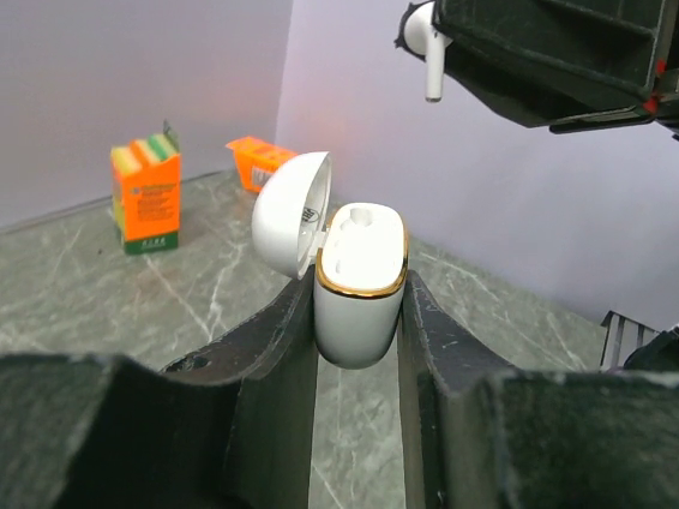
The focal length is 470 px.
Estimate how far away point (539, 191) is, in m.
0.74
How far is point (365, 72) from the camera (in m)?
0.83
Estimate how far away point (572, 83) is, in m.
0.16
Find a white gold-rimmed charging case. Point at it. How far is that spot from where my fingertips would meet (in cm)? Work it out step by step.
Where the fingertips would meet: pixel (363, 279), depth ≈ 14.9 cm
White gold-rimmed charging case: pixel (358, 253), depth ≈ 11.8 cm
Ahead = object depth - fingertip depth = 11.8 - 14.9 = -3.1 cm
Right of the fingertips ≈ 0.0 cm
Down from the fingertips ≈ -1.0 cm
Distance = √(ahead² + right² + down²) = √((-3.1)² + 0.0² + (-1.0)²) = 3.3 cm
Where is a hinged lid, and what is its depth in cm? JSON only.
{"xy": [292, 203], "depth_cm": 11.0}
